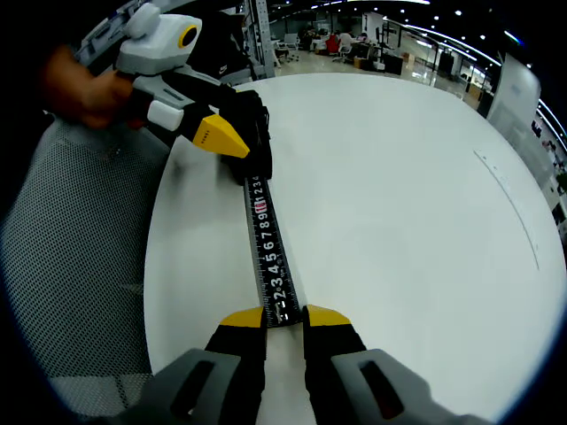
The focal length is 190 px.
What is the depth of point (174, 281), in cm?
14.5
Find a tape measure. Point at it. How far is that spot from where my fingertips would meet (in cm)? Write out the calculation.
Where the fingertips would meet: at (292, 304), depth ≈ 12.5 cm
Tape measure: at (275, 279), depth ≈ 12.8 cm
Forward = object depth - fingertip depth = 12.8 - 12.5 = 0.3 cm
Right of the fingertips ≈ -1.3 cm
Down from the fingertips ≈ -1.9 cm
Straight-line distance = sqrt(forward^2 + right^2 + down^2) = sqrt(0.3^2 + (-1.3)^2 + (-1.9)^2) = 2.3 cm
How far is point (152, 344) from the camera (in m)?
0.110
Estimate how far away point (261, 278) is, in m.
0.130
